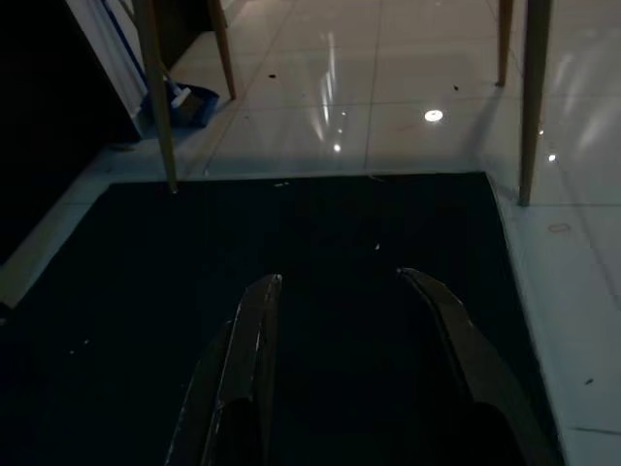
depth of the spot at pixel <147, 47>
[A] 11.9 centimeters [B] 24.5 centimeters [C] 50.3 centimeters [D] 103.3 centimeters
D
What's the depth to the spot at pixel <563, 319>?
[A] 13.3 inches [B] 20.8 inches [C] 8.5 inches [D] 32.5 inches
D
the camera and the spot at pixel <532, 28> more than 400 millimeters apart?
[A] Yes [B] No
A
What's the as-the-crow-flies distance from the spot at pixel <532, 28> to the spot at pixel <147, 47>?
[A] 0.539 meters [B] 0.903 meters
B
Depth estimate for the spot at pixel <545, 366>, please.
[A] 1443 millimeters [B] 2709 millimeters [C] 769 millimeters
C
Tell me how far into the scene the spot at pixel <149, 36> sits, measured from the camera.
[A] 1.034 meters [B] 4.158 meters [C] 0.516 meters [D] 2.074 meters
A
